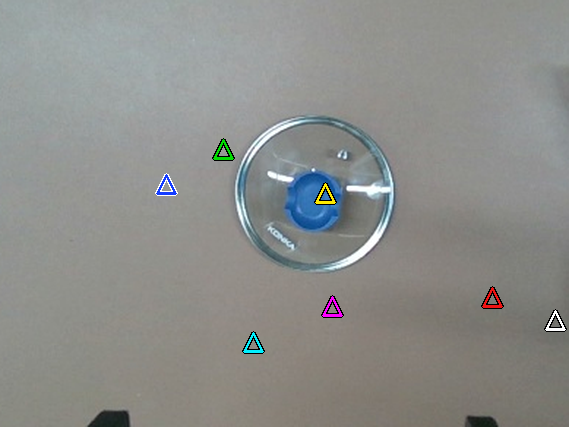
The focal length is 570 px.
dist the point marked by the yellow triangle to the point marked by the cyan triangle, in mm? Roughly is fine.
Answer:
206
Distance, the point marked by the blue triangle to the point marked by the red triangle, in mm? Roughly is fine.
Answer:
390
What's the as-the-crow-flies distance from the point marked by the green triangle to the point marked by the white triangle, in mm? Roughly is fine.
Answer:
428
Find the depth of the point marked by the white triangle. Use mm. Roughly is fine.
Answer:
631
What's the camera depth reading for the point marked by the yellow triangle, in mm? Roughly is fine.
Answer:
572
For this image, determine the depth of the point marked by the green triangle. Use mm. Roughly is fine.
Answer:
631
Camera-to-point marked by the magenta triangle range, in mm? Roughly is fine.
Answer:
647
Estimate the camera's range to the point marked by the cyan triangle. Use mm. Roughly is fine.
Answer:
659
